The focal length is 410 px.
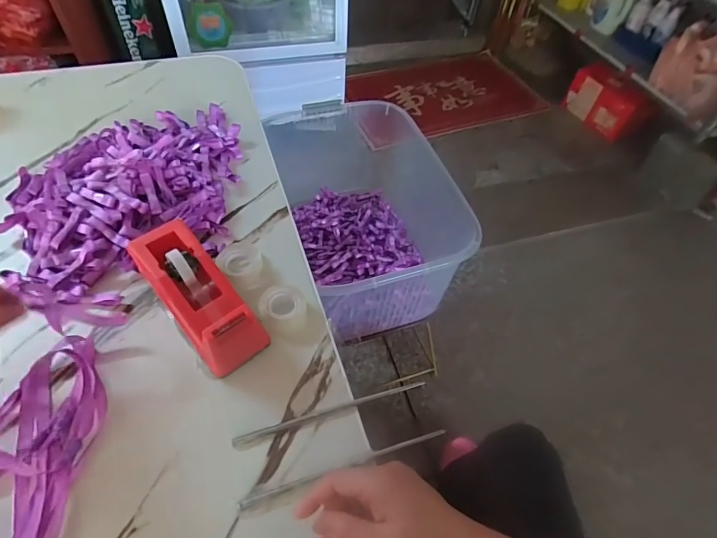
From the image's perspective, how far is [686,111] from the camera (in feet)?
5.23

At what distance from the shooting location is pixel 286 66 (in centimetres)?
166.8

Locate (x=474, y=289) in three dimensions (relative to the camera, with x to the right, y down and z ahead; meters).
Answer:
(0.392, 0.070, 1.394)

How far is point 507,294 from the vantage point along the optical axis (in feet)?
4.48

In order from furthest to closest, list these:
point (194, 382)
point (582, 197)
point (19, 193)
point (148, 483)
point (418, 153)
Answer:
point (582, 197) → point (418, 153) → point (19, 193) → point (194, 382) → point (148, 483)

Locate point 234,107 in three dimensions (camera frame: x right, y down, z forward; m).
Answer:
(-0.196, -0.257, 0.658)

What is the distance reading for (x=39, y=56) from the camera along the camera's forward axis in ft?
4.31

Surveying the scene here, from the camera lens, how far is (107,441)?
356mm

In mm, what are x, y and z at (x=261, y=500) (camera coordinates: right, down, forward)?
(-78, 187, 335)

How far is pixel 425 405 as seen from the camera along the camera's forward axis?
45.19 inches

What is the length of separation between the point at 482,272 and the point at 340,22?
1.06 metres

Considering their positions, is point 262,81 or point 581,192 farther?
point 262,81

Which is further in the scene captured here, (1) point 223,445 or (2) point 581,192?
(2) point 581,192

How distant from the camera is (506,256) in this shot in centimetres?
151.0

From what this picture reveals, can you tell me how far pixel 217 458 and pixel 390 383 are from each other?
867mm

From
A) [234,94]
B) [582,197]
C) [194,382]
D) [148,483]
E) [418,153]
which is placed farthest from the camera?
[582,197]

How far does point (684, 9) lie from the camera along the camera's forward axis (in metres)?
1.82

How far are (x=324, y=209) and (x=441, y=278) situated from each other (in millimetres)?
359

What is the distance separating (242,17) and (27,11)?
0.66 meters

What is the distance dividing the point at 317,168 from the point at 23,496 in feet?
5.33

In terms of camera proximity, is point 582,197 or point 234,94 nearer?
point 234,94

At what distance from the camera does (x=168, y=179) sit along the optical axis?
0.50m

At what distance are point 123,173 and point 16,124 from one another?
0.31 meters
